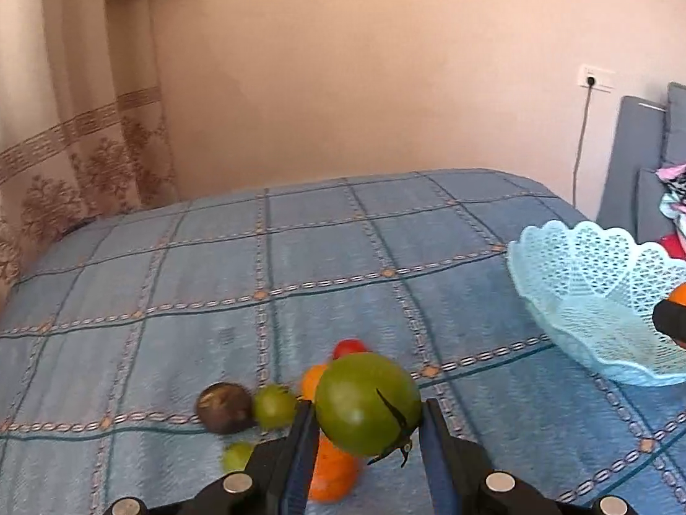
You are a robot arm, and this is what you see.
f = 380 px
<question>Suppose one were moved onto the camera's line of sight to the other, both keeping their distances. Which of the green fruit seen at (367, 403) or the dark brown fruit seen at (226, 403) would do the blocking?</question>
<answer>the green fruit</answer>
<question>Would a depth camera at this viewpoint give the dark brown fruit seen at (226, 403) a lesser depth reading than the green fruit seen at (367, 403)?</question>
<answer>no</answer>
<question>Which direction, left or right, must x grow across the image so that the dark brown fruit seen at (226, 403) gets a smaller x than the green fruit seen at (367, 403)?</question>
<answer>right</answer>
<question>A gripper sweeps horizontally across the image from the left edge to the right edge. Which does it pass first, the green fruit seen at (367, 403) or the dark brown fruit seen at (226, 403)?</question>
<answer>the dark brown fruit</answer>
